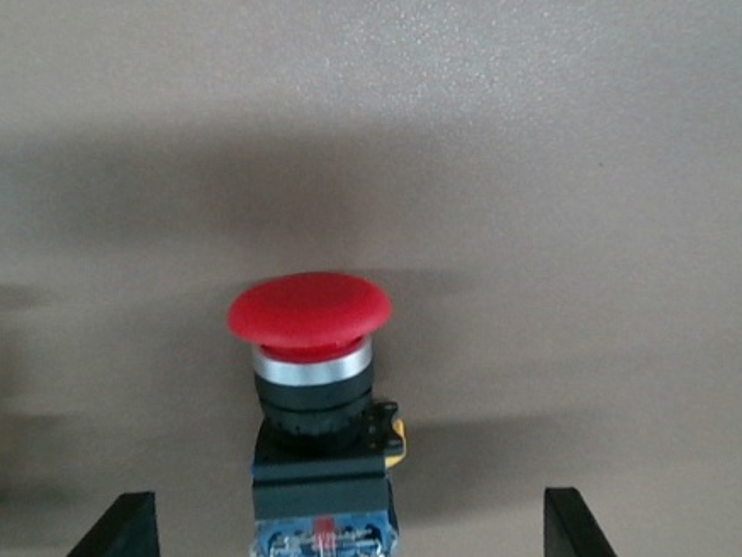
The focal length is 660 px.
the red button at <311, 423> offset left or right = 1 cm to the left.
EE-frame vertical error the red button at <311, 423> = 2 cm up.
